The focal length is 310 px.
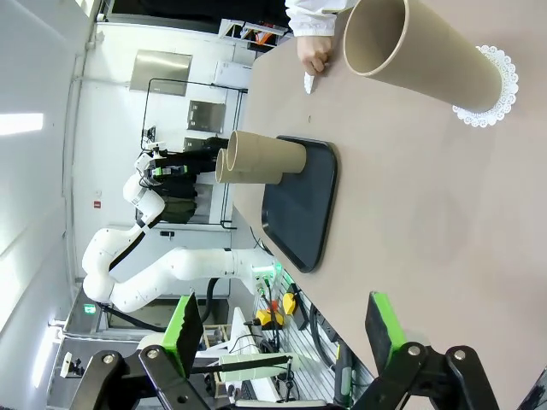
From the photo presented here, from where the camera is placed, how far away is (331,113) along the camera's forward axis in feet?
1.88

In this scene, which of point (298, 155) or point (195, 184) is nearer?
point (298, 155)

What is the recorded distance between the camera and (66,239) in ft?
12.17

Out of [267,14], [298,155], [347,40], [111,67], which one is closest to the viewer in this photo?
[347,40]

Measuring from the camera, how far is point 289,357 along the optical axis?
839 mm

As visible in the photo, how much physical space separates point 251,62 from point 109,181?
2.70 metres

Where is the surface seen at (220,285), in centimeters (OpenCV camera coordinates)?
(-84.9, 113.0, 473.8)

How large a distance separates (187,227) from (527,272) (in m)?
4.46

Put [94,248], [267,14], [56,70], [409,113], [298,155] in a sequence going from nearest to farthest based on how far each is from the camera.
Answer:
[409,113]
[298,155]
[94,248]
[267,14]
[56,70]

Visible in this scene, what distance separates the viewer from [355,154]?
496mm

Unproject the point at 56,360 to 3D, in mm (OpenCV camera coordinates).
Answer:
(-2621, 1757, 2763)

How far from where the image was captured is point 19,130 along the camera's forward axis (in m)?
2.08

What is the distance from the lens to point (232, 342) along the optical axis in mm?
1395

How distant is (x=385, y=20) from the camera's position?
238 millimetres

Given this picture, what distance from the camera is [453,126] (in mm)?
309

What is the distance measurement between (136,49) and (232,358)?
4.35 meters

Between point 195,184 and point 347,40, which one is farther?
point 195,184

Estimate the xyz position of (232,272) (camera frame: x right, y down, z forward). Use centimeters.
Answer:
(-15.1, 21.2, 109.3)

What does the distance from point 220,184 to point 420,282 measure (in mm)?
4289

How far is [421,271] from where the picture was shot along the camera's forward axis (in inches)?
13.68

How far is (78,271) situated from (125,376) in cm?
507.8

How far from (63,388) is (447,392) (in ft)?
13.05

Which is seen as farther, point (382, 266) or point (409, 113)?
point (382, 266)
